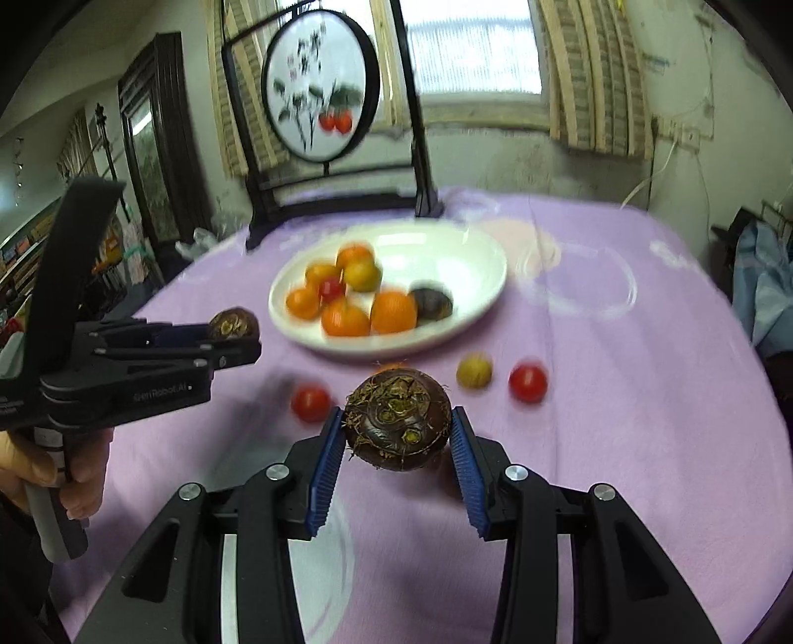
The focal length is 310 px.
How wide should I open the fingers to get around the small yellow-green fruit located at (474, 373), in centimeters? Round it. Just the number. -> 3
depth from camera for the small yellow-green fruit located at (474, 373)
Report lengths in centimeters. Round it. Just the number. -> 21
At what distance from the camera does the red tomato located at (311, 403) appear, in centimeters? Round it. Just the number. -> 21
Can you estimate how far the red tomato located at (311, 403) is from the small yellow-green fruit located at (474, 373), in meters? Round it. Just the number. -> 0.12
